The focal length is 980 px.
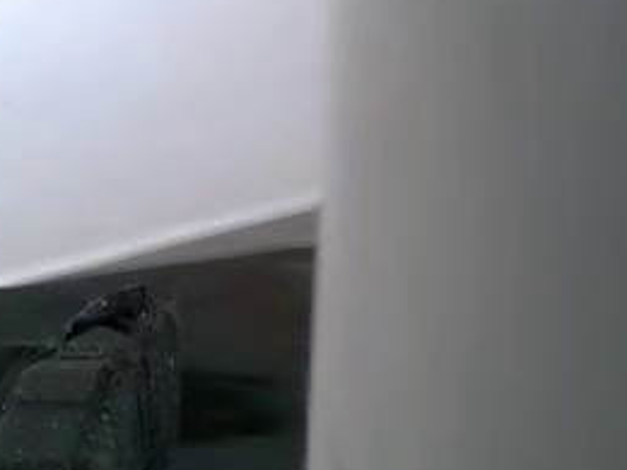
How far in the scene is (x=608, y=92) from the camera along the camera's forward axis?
5.1 cm

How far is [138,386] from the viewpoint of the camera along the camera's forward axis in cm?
8.7

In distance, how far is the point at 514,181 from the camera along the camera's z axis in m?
0.050

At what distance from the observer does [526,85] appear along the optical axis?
0.160ft

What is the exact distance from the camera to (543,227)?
50mm

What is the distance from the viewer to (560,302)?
5.1 centimetres

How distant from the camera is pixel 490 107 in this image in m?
0.050

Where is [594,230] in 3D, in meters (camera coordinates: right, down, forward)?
(0.014, 0.000, 0.048)

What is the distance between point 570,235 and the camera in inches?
1.93

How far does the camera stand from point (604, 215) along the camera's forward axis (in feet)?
0.158
